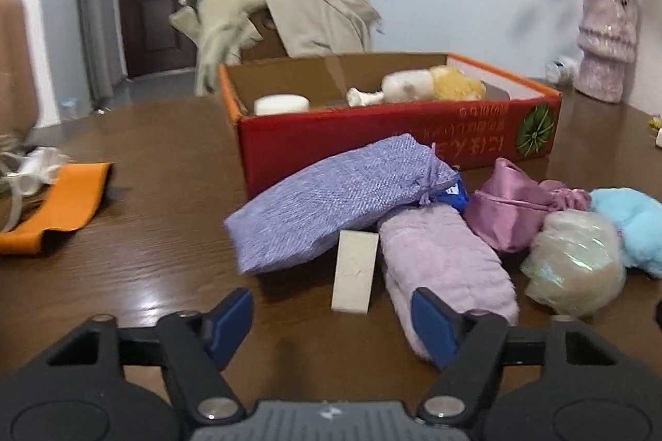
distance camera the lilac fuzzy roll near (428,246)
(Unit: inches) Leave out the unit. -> 7.6
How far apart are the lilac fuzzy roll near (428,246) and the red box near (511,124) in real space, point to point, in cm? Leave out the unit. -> 21.1
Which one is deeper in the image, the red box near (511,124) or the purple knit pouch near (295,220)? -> red box
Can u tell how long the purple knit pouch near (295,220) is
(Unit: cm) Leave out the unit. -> 13.3
